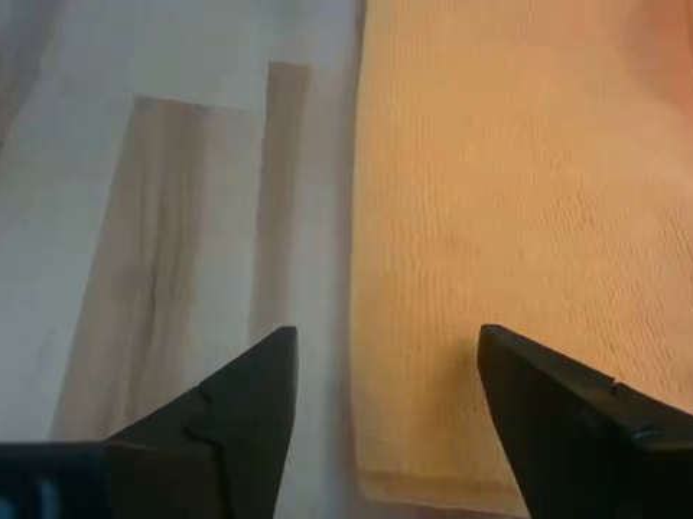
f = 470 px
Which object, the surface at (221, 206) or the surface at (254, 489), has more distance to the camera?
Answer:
The surface at (221, 206).
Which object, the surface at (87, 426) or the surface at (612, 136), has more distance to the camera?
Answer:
The surface at (612, 136).
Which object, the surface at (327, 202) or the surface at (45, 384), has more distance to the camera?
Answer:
The surface at (327, 202).
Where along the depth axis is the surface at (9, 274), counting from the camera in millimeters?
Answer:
Around 123 millimeters.
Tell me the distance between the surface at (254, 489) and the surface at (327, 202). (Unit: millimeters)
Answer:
Around 99 millimeters.
